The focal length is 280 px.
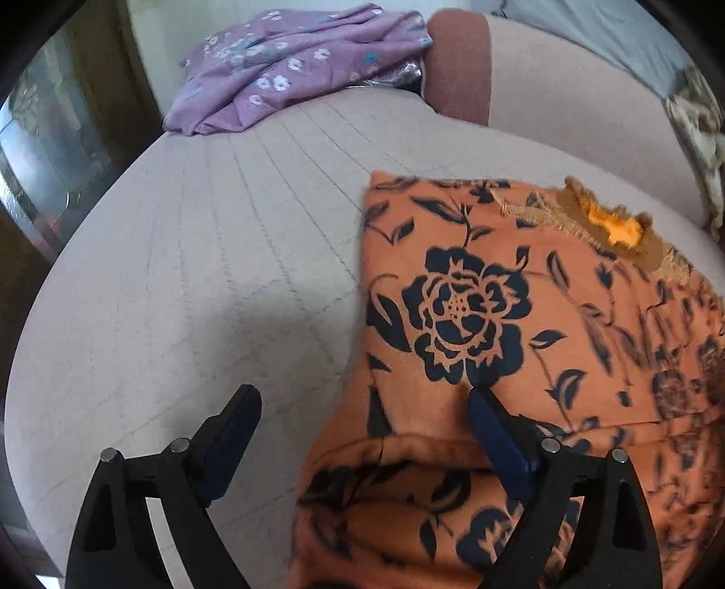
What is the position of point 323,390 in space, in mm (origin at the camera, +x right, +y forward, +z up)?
(-19, 133, -39)

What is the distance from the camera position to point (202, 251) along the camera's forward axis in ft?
0.620

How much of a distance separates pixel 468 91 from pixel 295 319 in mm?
414

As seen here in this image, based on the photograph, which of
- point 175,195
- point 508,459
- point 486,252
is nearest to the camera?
point 508,459

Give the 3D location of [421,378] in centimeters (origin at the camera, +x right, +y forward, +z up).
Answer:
(2.5, 11.4, -2.8)

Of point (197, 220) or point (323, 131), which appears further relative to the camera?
point (323, 131)

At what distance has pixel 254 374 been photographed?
0.452ft

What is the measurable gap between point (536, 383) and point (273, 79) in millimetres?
457

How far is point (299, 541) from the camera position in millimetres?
80

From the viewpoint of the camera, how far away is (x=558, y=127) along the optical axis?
0.283 metres

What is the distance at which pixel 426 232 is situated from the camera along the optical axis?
0.508 feet

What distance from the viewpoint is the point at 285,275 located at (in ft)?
0.562

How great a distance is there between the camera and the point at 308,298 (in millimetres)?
162

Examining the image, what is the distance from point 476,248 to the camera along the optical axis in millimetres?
152

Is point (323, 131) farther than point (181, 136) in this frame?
No

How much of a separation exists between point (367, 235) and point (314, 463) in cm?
12.2

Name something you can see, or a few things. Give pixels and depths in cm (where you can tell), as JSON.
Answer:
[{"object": "sofa seat", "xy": [204, 294], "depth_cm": 16.7}, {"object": "orange floral garment", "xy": [497, 325], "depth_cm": 12.7}, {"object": "reddish cushion", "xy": [458, 76]}, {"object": "dark wooden glass-paned door", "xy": [50, 149]}, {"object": "purple flowered cloth", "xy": [294, 63]}, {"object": "brown lace neckline", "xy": [616, 226]}]

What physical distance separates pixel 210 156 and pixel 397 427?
1.203 feet
